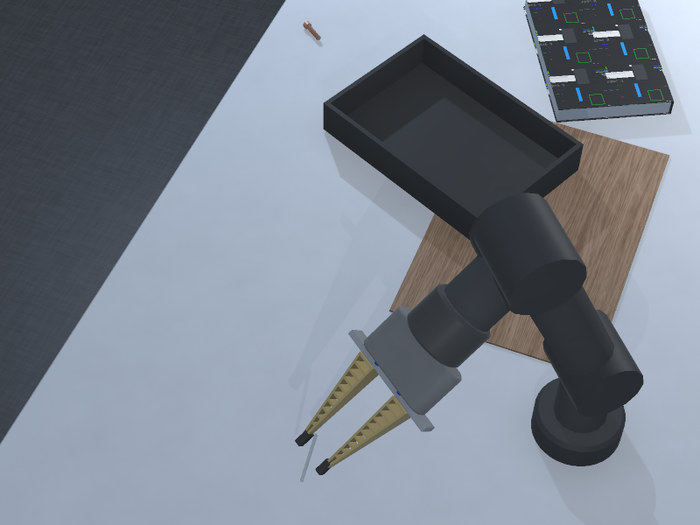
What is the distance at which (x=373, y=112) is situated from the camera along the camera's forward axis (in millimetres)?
1783

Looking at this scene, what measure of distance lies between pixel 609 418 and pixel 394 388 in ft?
0.90

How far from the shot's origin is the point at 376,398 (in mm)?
1537

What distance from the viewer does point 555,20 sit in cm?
186.6

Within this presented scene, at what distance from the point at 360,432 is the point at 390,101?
22.47 inches

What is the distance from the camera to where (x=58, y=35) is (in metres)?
2.89

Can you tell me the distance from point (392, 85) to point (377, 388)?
436 millimetres

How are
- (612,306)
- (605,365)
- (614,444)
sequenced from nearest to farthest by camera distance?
1. (605,365)
2. (614,444)
3. (612,306)

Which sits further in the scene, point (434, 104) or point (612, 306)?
point (434, 104)

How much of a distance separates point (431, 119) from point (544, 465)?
1.572 ft

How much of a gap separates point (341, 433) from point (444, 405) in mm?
110

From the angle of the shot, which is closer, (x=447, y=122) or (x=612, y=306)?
(x=612, y=306)

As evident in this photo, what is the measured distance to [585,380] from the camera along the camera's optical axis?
54.56 inches

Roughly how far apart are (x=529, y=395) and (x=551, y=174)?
278 mm

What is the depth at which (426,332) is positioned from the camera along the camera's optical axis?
50.69 inches

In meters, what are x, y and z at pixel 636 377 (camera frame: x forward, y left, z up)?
(1.398, -0.267, -0.107)

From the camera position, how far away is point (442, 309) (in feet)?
4.21

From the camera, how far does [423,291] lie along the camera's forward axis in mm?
1621

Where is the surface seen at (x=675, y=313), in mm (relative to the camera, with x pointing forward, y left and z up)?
(1612, -349, -55)

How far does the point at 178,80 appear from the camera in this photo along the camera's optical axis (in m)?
2.82

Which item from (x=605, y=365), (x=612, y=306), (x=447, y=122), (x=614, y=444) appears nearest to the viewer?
(x=605, y=365)

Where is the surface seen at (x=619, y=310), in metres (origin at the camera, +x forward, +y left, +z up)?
(1.614, -0.290, -0.051)

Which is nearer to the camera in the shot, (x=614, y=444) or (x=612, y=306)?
(x=614, y=444)
